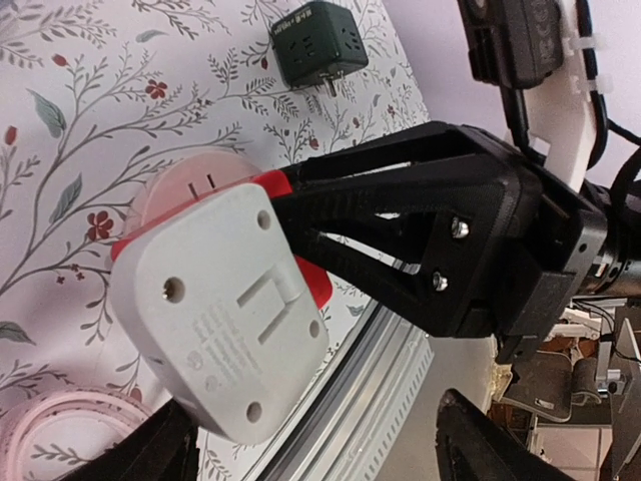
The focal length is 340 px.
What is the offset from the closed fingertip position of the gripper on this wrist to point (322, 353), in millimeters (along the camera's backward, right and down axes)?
(-17, 1, -13)

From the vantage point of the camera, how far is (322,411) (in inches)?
10.29

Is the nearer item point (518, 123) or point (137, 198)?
point (518, 123)

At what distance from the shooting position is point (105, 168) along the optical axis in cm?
15.3

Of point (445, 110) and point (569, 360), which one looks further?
point (569, 360)

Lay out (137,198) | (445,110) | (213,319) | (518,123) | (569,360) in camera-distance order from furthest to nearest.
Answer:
(569,360)
(445,110)
(137,198)
(518,123)
(213,319)

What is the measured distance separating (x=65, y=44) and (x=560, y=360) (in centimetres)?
202.0

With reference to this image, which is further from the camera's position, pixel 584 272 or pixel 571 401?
pixel 571 401

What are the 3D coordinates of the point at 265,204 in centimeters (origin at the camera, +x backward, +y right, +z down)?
(-9.7, -1.5, -0.9)

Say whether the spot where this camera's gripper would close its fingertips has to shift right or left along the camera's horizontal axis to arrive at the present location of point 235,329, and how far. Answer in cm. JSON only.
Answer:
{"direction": "left", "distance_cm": 2.1}

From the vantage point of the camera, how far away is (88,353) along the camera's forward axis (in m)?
0.136

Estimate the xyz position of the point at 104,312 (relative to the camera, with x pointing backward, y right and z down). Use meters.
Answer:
(-0.146, -0.107, 0.038)

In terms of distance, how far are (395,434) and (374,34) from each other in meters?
0.511

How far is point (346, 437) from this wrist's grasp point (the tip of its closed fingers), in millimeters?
232

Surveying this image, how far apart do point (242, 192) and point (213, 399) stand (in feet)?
0.175

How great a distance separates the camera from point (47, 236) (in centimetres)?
12.7

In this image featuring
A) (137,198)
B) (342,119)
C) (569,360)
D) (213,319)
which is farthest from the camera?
(569,360)

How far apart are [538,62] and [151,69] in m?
0.198

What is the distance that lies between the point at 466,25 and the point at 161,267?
12.2cm

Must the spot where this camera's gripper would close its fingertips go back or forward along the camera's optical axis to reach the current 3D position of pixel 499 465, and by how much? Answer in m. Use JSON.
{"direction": "back", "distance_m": 0.038}

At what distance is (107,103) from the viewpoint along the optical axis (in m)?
0.153

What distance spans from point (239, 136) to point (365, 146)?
0.401ft

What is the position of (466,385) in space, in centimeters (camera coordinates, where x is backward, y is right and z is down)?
(-56.8, 28.4, 28.6)

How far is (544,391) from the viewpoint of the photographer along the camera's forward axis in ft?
4.087

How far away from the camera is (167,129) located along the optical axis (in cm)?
18.3

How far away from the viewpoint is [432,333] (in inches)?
4.64

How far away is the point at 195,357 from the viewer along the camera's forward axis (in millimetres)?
70
